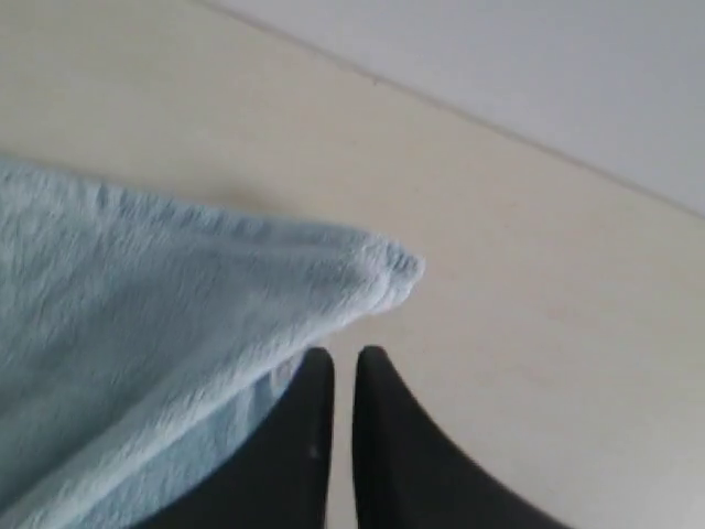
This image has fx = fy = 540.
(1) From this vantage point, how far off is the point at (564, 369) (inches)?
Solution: Estimated at 13.1 in.
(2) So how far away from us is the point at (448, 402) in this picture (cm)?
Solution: 30.8 cm, roughly.
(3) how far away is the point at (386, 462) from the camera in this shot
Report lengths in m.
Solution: 0.074 m.
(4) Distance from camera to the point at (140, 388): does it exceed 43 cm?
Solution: no
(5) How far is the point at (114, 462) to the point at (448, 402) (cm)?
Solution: It comes to 17.5 cm.
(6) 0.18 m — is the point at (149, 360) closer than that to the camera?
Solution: no
